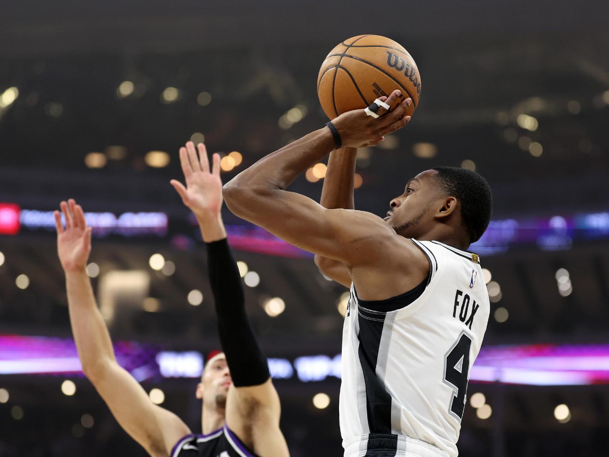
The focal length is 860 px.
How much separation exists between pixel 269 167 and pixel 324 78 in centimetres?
78

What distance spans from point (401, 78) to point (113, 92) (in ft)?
82.6

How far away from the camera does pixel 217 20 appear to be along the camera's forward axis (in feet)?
64.5

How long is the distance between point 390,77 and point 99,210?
71.8ft

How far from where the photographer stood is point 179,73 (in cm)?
2752

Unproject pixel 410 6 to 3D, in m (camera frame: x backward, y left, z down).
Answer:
(-18.53, -2.29, -4.78)

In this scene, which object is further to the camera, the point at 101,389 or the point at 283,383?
the point at 283,383

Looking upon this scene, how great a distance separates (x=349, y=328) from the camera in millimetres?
2948

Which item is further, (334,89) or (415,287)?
(334,89)

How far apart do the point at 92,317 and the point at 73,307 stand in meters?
0.11

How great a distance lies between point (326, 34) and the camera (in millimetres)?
19603

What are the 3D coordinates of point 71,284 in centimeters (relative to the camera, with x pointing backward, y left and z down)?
(-456, 122, 29)

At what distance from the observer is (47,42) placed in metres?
21.6

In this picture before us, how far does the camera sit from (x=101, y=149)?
1048 inches

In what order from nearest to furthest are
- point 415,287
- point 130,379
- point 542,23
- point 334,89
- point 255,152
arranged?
point 415,287, point 334,89, point 130,379, point 542,23, point 255,152

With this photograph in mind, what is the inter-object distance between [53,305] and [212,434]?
20711mm

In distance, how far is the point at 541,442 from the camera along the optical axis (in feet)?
72.3

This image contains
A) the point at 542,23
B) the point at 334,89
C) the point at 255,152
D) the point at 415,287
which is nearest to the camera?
the point at 415,287

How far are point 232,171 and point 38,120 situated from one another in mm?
6834

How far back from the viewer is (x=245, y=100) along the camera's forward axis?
1081 inches

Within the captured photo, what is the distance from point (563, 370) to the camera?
70.8 feet

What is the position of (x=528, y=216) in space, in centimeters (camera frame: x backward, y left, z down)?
(-2404, -629, -35)
